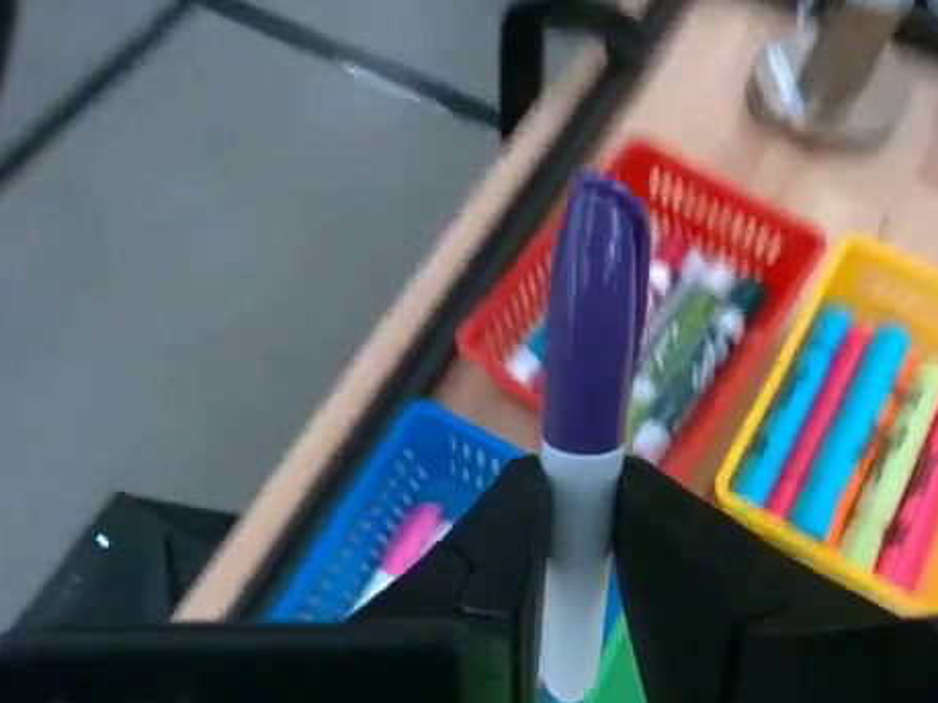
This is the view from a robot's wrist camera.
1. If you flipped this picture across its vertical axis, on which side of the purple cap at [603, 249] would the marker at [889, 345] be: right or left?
left
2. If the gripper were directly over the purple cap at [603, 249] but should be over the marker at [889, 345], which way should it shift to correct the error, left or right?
right
